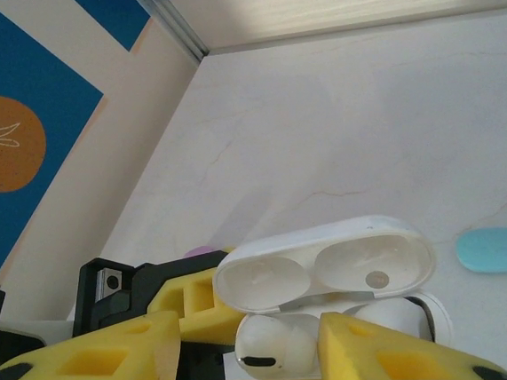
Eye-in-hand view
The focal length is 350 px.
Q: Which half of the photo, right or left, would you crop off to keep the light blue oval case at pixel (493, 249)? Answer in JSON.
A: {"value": "left"}
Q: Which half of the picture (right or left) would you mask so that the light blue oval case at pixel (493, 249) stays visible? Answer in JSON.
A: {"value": "left"}
